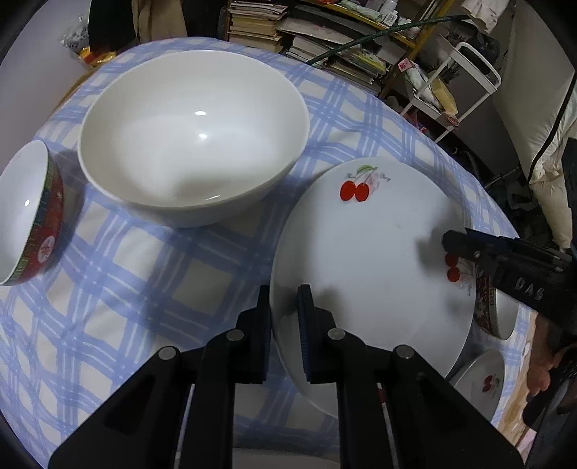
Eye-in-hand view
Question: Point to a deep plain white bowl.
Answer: (191, 137)

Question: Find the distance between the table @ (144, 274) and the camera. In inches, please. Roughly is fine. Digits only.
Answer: 5

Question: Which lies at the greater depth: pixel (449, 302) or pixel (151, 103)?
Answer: pixel (449, 302)

